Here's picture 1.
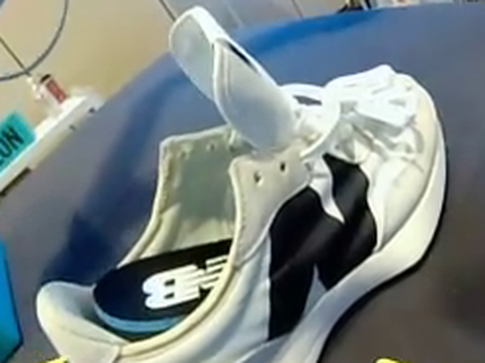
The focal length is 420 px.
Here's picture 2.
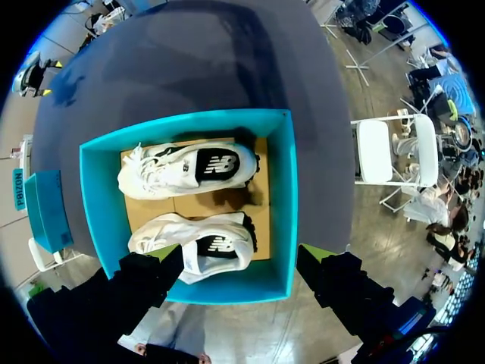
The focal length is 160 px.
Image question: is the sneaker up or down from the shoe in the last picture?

Up.

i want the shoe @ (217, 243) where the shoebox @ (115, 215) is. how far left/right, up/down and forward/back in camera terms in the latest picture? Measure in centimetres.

Left 24.8 centimetres; up 4.3 centimetres; back 1.4 centimetres.

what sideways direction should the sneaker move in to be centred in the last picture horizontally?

Right.

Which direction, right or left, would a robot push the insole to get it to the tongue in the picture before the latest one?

Right.

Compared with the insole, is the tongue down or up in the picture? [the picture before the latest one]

Up.

